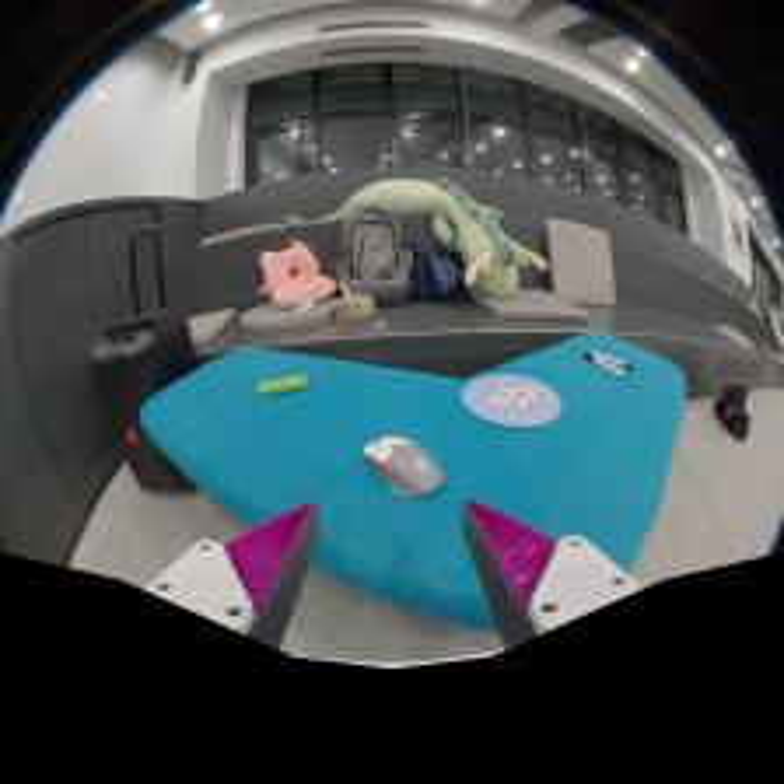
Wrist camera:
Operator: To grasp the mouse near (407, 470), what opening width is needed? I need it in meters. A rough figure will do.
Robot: ~0.07 meters
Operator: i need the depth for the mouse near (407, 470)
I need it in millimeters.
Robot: ~381 millimeters
